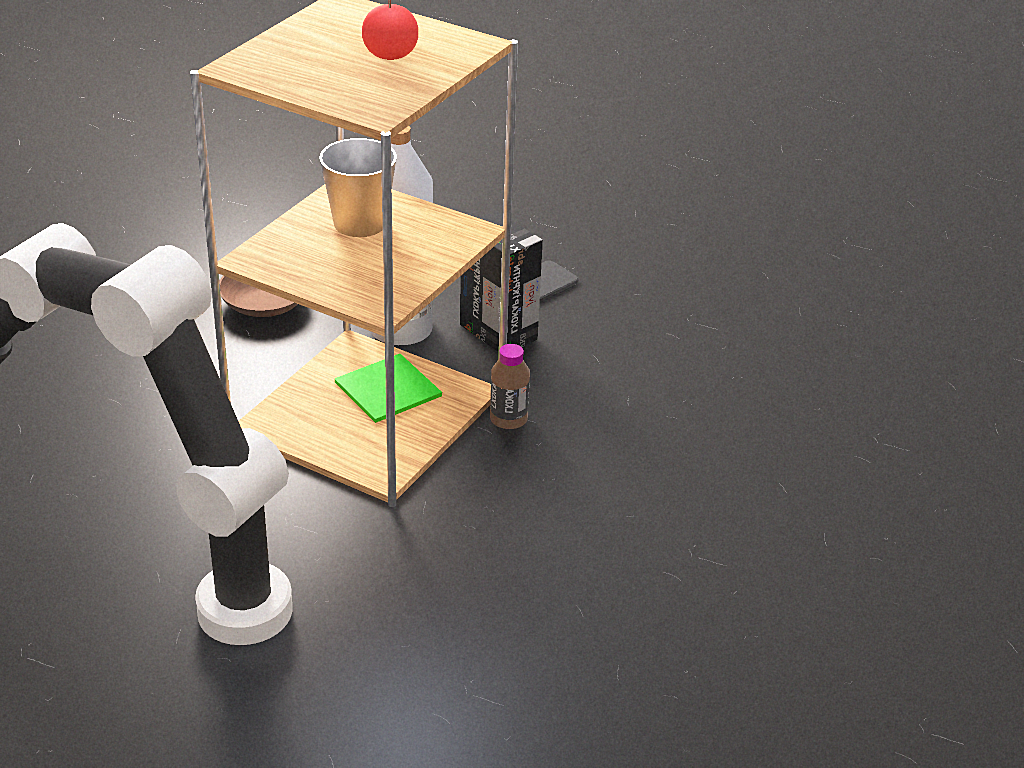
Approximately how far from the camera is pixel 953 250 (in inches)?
96.02

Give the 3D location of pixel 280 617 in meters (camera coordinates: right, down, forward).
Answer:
(-0.253, 0.255, 1.745)

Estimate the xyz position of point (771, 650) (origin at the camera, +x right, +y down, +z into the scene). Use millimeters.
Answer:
(287, 294, 1762)

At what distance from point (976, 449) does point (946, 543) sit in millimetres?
196

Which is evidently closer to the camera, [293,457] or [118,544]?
[118,544]

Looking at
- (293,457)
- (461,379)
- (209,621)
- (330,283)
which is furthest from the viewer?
(461,379)

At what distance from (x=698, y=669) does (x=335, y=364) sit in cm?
68.4

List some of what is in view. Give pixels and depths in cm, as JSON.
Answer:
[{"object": "bottle", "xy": [509, 388], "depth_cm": 201.8}, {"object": "tile", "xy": [373, 387], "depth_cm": 209.0}]

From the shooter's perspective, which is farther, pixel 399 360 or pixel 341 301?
pixel 399 360

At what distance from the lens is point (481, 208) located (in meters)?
2.492

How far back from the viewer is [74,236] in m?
1.768

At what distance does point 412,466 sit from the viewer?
1.976m

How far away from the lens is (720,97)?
9.252 feet

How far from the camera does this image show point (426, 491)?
1955mm

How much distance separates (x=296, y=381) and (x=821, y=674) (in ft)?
2.592

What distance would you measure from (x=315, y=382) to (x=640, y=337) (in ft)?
1.510

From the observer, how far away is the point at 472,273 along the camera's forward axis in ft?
7.098

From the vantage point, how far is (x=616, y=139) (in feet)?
8.808
